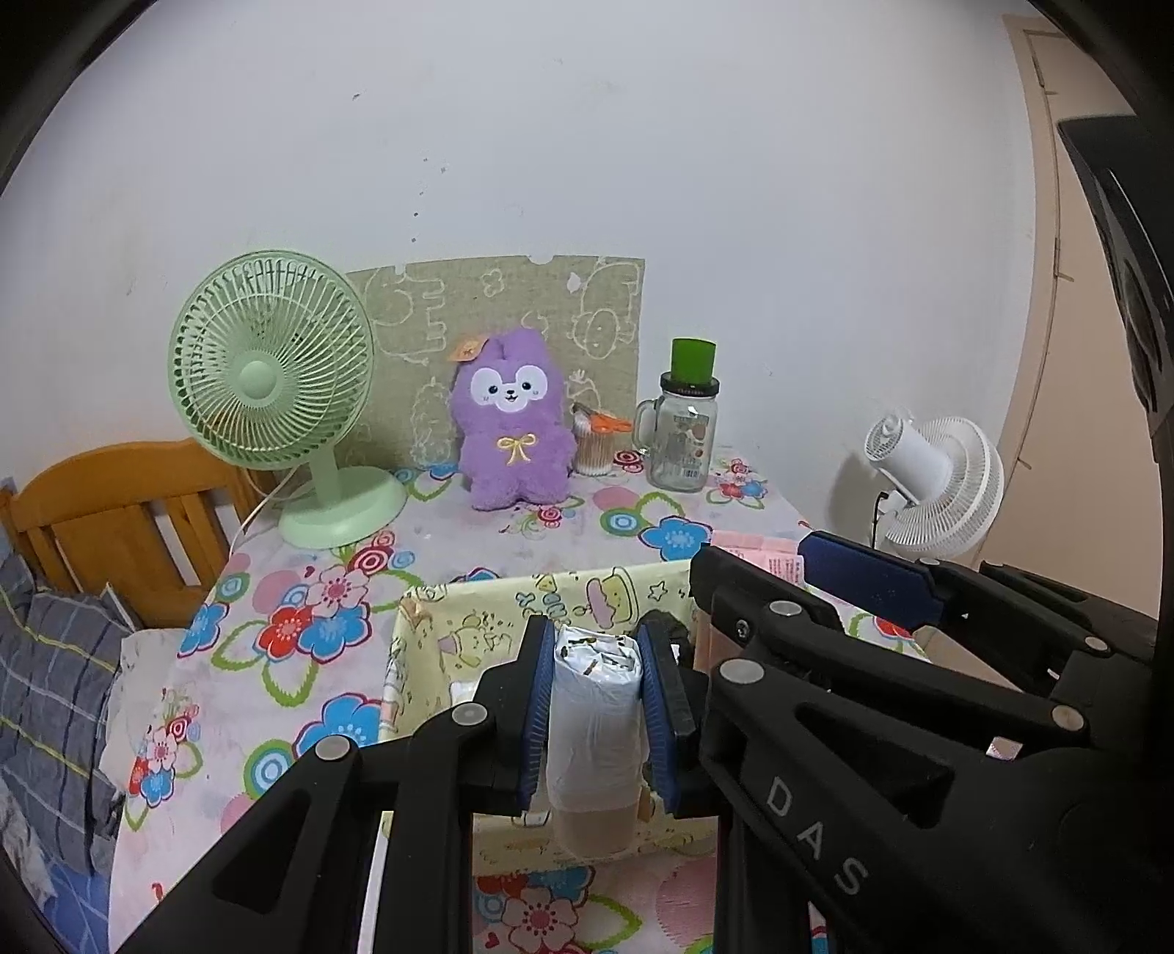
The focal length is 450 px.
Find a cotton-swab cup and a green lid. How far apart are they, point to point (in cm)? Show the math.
Cotton-swab cup: at (599, 445), depth ≈ 57.6 cm
Green lid: at (693, 361), depth ≈ 48.9 cm
Offset across the image ≈ 13.8 cm
Depth offset = 57.6 - 48.9 = 8.7 cm
Distance = √(offset across the image² + depth offset²) = √(13.8² + 8.7²) = 16.3 cm
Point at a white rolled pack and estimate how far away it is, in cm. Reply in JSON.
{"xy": [595, 723], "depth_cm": 9.5}
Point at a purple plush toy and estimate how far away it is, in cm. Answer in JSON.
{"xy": [514, 426], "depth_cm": 49.9}
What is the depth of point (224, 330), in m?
0.269
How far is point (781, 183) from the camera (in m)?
0.496
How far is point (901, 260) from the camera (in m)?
0.590
